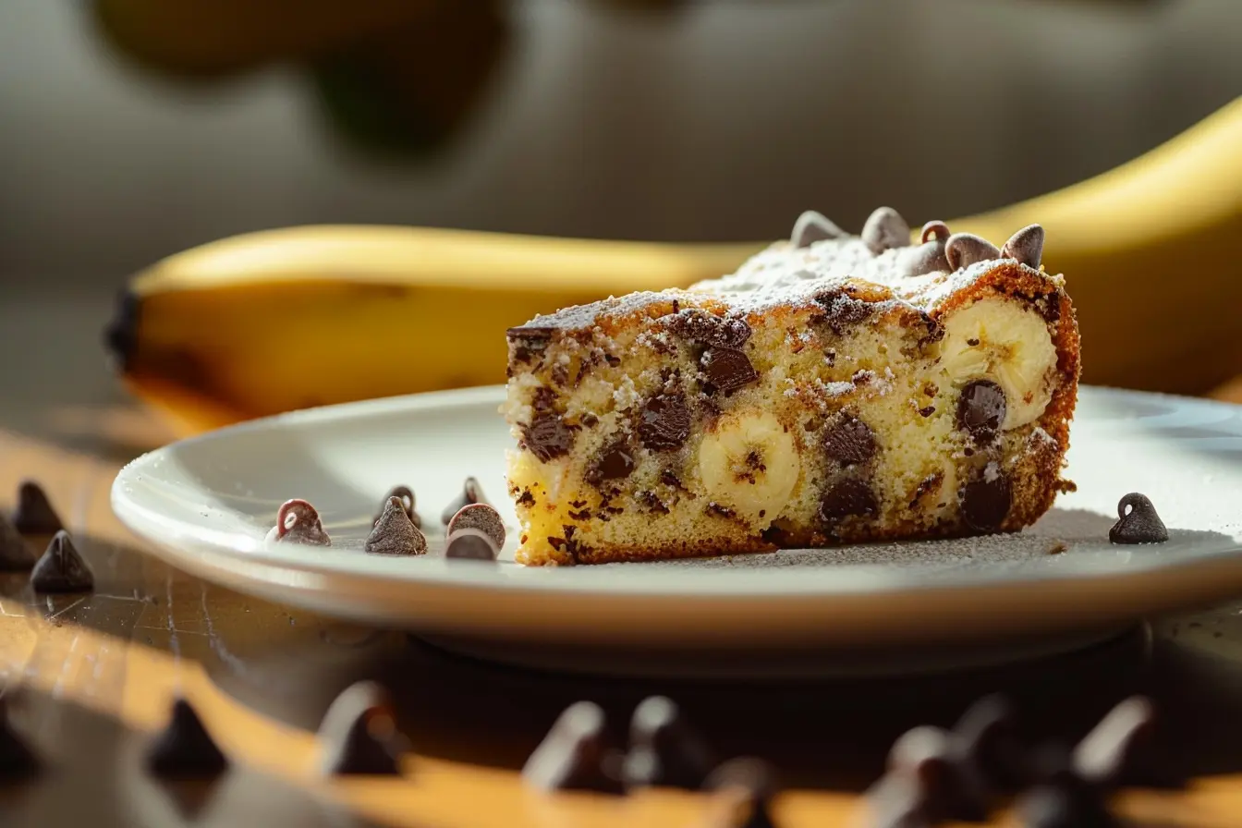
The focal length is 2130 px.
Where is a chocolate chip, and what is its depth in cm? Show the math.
Position in the image: (1124, 750)
Edges: (1089, 782), (1155, 719)
Size in pixels = √((1155 − 1089)² + (782 − 719)²) = 91 px
Physical size ≈ 1.4 cm
Depth = focal length × physical size / size in pixels = 2130 × 1.4 / 91 = 32.8 cm
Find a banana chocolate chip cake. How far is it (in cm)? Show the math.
Position in the image: (797, 401)
Edges: (515, 451), (1076, 351)
Size in pixels = √((1076 − 515)² + (451 − 351)²) = 570 px
Physical size ≈ 11.3 cm
Depth = focal length × physical size / size in pixels = 2130 × 11.3 / 570 = 42.2 cm
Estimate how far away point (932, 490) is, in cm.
42.7
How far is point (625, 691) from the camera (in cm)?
35.1
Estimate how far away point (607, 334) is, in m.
0.408
